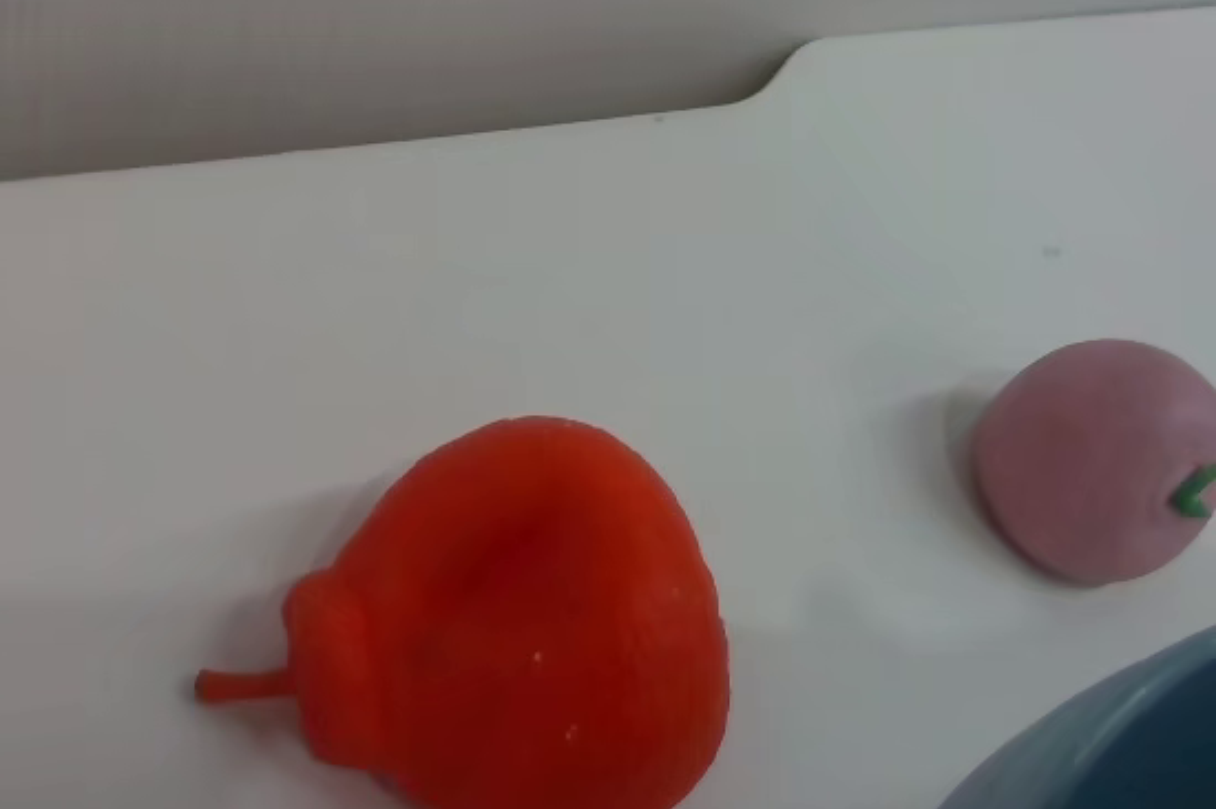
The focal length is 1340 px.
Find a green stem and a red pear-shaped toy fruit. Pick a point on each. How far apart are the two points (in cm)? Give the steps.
Green stem: pixel (1190, 496), depth ≈ 35.1 cm
Red pear-shaped toy fruit: pixel (520, 626), depth ≈ 23.9 cm
Offset across the image ≈ 17.6 cm
Depth offset = 35.1 - 23.9 = 11.2 cm
Distance = sqrt(offset across the image^2 + depth offset^2) = sqrt(17.6^2 + 11.2^2) = 20.9 cm
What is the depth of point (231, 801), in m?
0.263
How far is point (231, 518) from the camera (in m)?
0.295
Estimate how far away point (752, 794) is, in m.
0.302
